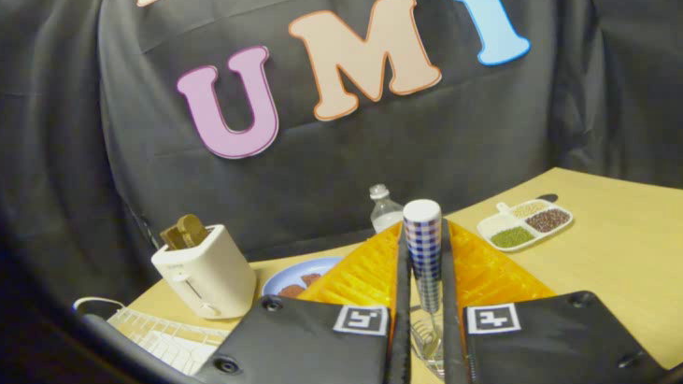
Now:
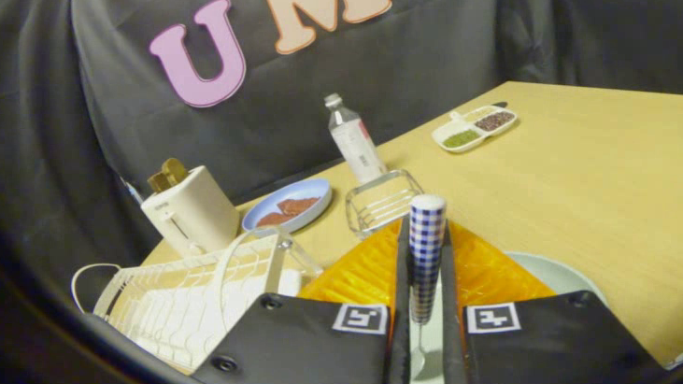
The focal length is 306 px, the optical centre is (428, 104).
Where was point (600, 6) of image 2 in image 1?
[652, 84]
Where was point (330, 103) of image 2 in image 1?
[375, 195]
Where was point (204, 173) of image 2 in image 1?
[222, 234]
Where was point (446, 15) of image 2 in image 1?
[498, 93]
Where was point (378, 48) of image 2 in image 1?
[424, 122]
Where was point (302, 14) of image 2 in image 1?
[345, 78]
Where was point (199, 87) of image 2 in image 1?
[226, 137]
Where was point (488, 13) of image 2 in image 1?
[542, 94]
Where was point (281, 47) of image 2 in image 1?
[320, 112]
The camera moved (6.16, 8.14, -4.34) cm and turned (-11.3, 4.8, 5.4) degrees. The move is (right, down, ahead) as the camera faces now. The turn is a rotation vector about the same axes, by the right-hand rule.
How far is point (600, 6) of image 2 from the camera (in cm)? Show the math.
Match in image 1: (652, 84)
Lens distortion: too large to triangulate
Depth ≈ 86.3 cm
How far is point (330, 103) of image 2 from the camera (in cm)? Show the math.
Match in image 1: (375, 195)
Lens distortion: too large to triangulate
Depth ≈ 53.0 cm
